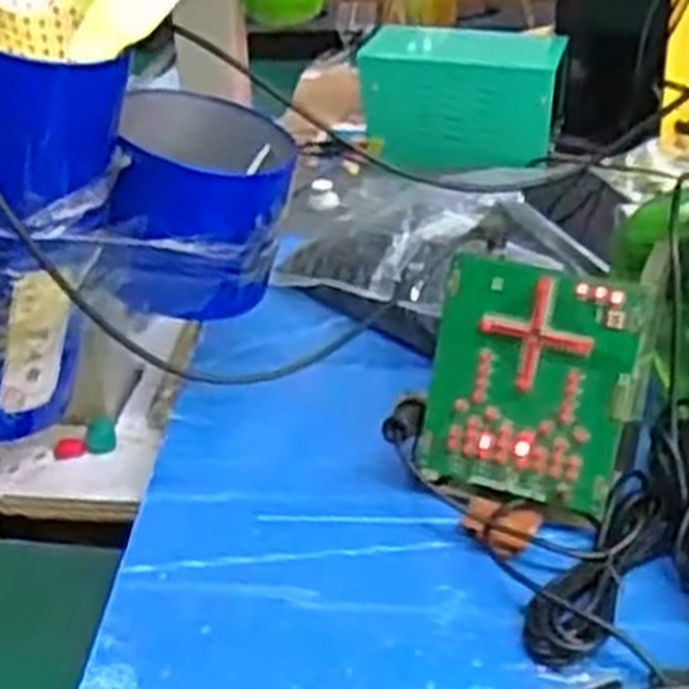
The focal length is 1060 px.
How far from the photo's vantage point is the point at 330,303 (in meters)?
0.644

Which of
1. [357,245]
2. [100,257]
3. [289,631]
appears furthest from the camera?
[357,245]

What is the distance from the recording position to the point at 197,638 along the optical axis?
17.42 inches

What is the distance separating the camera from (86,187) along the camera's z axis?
1.543ft

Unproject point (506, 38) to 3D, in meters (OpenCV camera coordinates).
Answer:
(0.142, -0.267, 0.943)

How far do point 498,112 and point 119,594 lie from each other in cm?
51.0

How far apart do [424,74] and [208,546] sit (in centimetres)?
47.7

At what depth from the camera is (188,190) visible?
51.2 cm

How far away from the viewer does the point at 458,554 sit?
18.91 inches

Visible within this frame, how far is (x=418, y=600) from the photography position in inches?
17.96

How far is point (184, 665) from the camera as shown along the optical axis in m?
0.432

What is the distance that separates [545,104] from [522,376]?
399mm

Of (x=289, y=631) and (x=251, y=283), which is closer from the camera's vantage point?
(x=289, y=631)

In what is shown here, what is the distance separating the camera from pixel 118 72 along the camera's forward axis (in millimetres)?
459

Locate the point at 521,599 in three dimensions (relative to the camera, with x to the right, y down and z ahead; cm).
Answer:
(7.6, 11.0, 45.3)

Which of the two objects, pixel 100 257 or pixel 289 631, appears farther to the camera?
pixel 100 257

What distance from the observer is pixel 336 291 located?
0.640m

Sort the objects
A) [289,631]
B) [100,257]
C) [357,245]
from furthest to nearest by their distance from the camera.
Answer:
[357,245]
[100,257]
[289,631]

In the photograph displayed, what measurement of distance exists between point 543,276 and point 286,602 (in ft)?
0.590

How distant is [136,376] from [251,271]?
146 millimetres

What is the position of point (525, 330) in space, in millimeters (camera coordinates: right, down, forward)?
(80, -6, 468)

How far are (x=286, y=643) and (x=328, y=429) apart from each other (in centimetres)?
14.2
